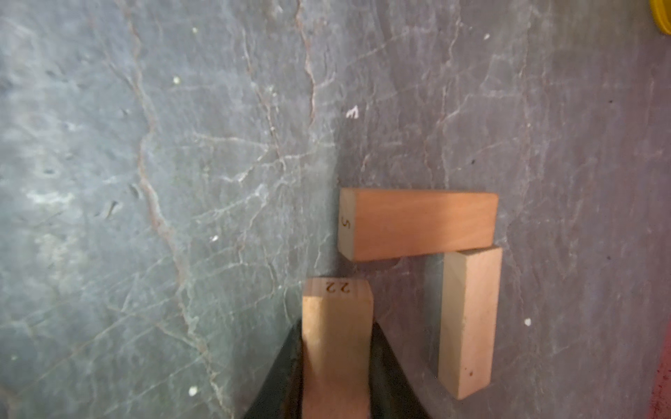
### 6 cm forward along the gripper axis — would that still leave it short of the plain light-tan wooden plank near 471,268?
No

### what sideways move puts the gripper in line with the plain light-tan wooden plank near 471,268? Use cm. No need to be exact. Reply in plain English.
The sideways correction needed to align the end effector with the plain light-tan wooden plank near 471,268 is 7 cm to the right.

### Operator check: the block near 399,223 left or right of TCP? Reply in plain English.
Relative to my fingers, the block near 399,223 is on my right.

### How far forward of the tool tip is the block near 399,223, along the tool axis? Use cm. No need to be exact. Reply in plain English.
Ignoring sideways offset, the block near 399,223 is ahead of the fingertips along the tool axis by 2 cm.

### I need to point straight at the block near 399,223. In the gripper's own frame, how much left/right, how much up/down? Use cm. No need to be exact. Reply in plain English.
In the tool frame, pointing the fingers straight at the block near 399,223 calls for a shift of 3 cm to the right and 4 cm up.

